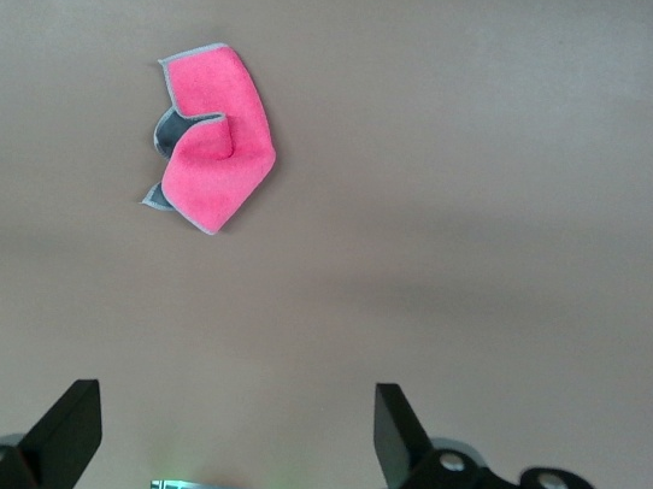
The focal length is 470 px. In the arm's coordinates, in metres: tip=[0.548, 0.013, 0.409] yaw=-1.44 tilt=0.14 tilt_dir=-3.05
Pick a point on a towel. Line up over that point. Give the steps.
Towel: pixel (212, 135)
Spot straight below the gripper: (261, 184)
Gap right in the picture ~ -0.055 m
Gap up in the picture ~ 0.061 m
Picture right, in the arm's axes = (cos(yaw), sin(yaw)) = (cos(-1.44), sin(-1.44)) = (0.130, -0.991)
Picture up, in the arm's axes = (-sin(yaw), cos(yaw)) = (0.991, 0.130)
Move = gap right * picture right + gap up * picture up = -0.055 * (0.130, -0.991) + 0.061 * (0.991, 0.130) = (0.053, 0.062) m
Target = tip + move = (0.548, 0.013) + (0.053, 0.062) = (0.601, 0.075) m
Distance to move = sqrt(0.053**2 + 0.062**2) = 0.082 m
Lined up already (within 0.02 m)? 0.082 >= 0.02, so no
